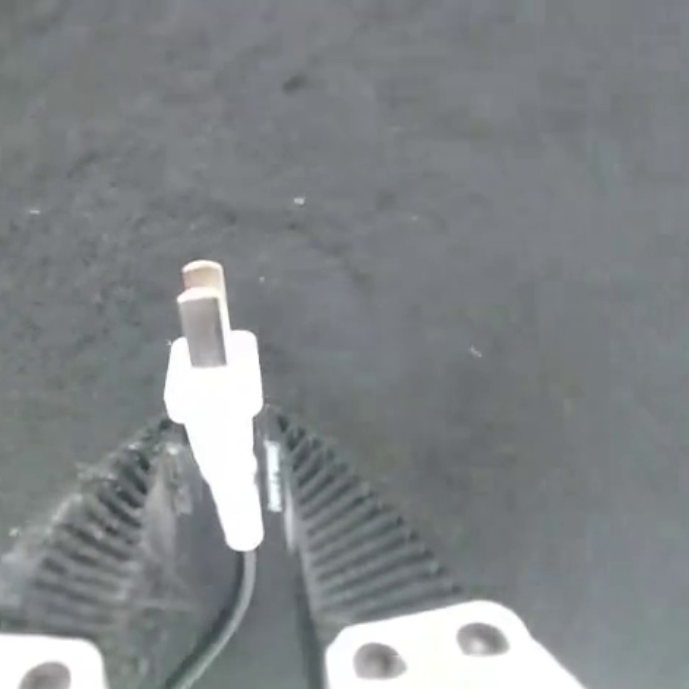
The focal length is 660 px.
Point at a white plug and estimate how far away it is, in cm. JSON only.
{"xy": [212, 379], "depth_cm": 11.9}
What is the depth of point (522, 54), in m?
0.157
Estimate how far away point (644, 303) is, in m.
0.179
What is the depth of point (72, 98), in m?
0.133
